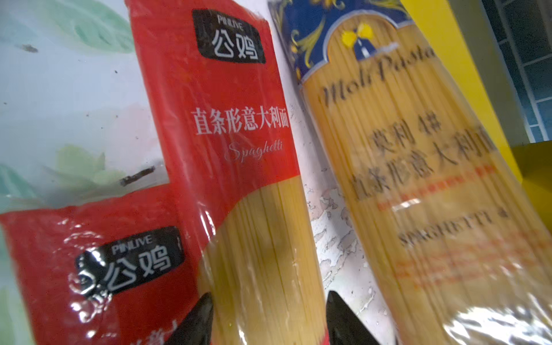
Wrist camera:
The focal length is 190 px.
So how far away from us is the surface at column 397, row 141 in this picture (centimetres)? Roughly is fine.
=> Approximately 11cm.
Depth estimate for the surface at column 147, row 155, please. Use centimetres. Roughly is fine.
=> Somewhere near 11cm.
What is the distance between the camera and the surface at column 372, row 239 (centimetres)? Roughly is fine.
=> I'd estimate 12cm.
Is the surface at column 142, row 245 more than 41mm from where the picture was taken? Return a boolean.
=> true
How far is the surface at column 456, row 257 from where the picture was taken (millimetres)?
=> The depth is 104mm.
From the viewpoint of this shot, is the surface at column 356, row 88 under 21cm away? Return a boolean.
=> true
